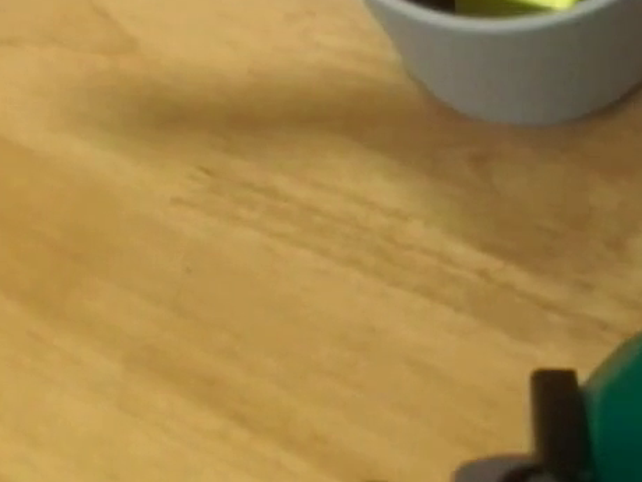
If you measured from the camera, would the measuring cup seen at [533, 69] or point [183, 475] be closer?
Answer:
measuring cup seen at [533, 69]
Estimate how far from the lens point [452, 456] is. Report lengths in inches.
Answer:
9.1
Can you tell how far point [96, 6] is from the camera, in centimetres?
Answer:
30.5
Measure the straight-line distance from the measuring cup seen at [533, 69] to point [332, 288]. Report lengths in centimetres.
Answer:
7.6
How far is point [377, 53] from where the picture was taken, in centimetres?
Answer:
27.4
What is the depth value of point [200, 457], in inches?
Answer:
9.8
